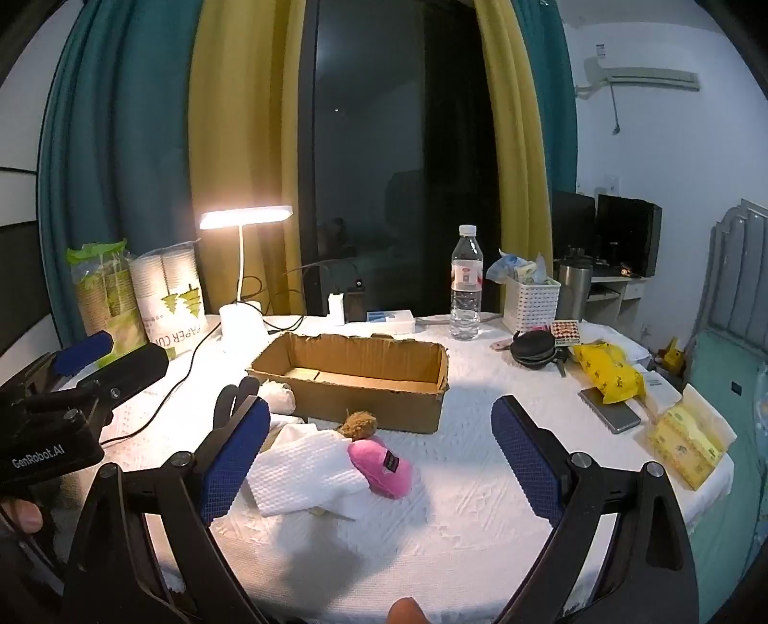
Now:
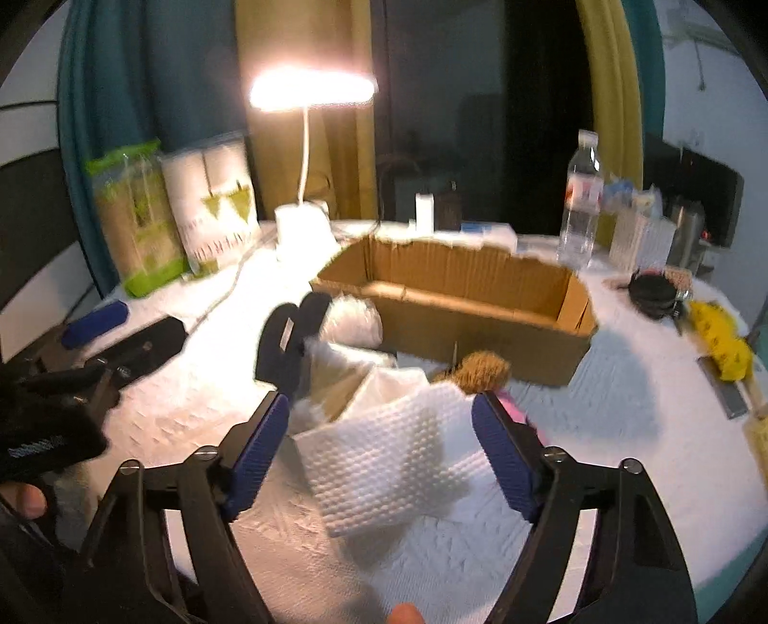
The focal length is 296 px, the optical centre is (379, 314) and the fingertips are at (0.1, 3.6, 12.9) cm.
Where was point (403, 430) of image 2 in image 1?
[300, 456]
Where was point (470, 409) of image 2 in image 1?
[345, 446]
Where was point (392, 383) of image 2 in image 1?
[296, 431]
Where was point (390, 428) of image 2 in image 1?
[292, 455]
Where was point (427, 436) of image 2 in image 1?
[314, 459]
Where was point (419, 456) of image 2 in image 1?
[310, 470]
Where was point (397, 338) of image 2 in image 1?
[306, 407]
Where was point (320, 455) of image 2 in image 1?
[255, 471]
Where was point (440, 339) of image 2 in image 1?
[336, 406]
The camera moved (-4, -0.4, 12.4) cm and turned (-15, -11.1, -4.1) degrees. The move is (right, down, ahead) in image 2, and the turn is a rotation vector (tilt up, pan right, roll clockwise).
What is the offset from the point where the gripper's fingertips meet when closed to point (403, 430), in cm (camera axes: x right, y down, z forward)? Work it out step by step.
Match in image 1: (300, 456)
Lens distortion: too large to triangulate
Depth ~ 14.6 cm
Right of the camera ~ 1.3 cm
Down from the camera ~ 6.1 cm
From the fingertips = (right, down, depth) - fingertips = (1.3, 6.1, 14.6) - (0.1, 3.6, 12.9) = (1.2, 2.5, 1.7) cm
Would the fingertips close on that exact spot? no
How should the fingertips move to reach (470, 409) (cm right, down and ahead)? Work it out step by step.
Match in image 1: (345, 446)
Lens distortion: too large to triangulate
Depth ~ 16.4 cm
Right of the camera ~ 5.4 cm
Down from the camera ~ 5.7 cm
From the fingertips = (right, down, depth) - fingertips = (5.4, 5.7, 16.4) - (0.1, 3.6, 12.9) = (5.3, 2.1, 3.5) cm
Would the fingertips close on that exact spot? no
